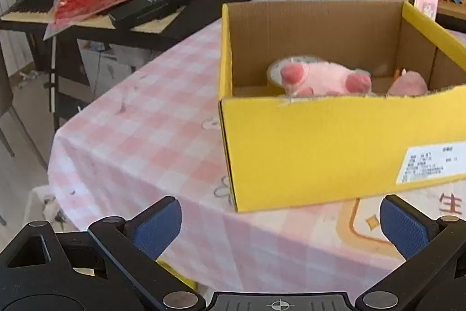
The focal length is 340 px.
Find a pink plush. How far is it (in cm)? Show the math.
Location: (302, 79)
Edge pixels: (281, 79), (370, 79)
Apparent size = 370 - 281 = 89 px
Real size ≈ 8.1 cm
Distance = focal length × real size / apparent size = 340 × 8.1 / 89 = 30.9 cm
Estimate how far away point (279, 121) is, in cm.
23.1
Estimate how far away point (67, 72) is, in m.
1.75
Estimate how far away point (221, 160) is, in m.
0.34
